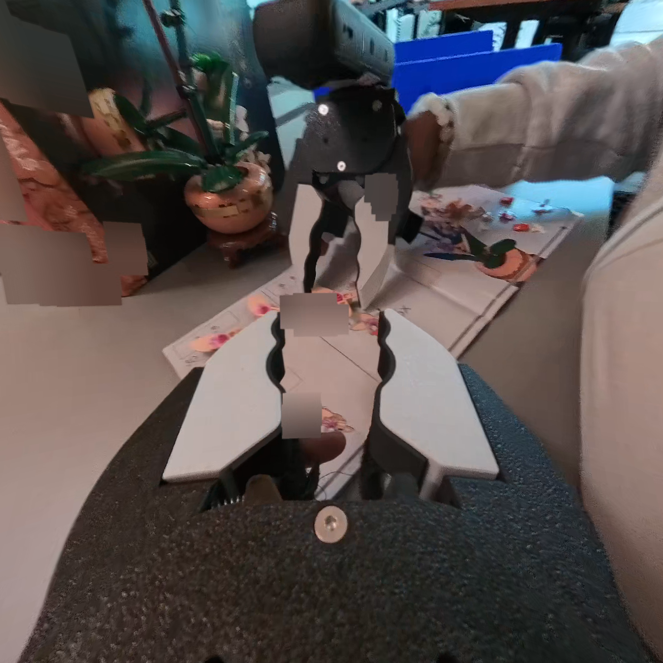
| the point at column 290, row 227 distance from lens | 23 centimeters |
| sensor-to-point at column 243, row 420 distance | 7 centimeters |
| distance camera to the point at column 588, row 19 | 131 centimeters |
| more distant: the point at column 123, row 212 or the point at column 388, row 470 | The point at column 123, row 212 |
| estimated depth of the point at column 289, row 375 | 20 centimeters |
| the point at column 444, row 48 camera depth | 45 centimeters |
